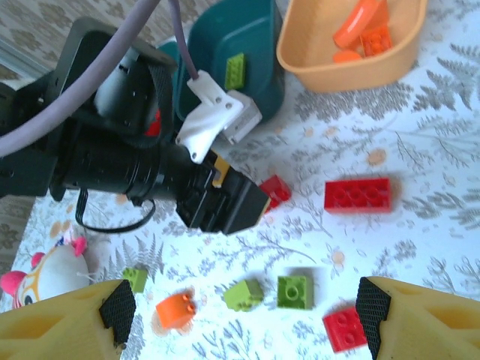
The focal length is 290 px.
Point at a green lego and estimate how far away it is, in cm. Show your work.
Location: (244, 295)
Endpoints: (226, 305), (260, 287)
Apparent size = √((260 - 226)² + (305 - 287)²) = 38 px
Actual size ≈ 4.3 cm
Depth = focal length · actual size / apparent size = 290 · 4.3 / 38 = 32.8 cm
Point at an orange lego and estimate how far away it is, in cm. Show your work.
Location: (175, 310)
Endpoints: (168, 297), (183, 325)
Apparent size = √((183 - 168)² + (325 - 297)²) = 32 px
Actual size ≈ 4.0 cm
Depth = focal length · actual size / apparent size = 290 · 4.0 / 32 = 36.2 cm
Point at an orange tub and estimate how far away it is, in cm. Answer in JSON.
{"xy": [307, 48], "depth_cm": 42.5}
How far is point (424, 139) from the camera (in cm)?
30.5
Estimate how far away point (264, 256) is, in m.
0.35
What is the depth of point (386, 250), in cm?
28.5
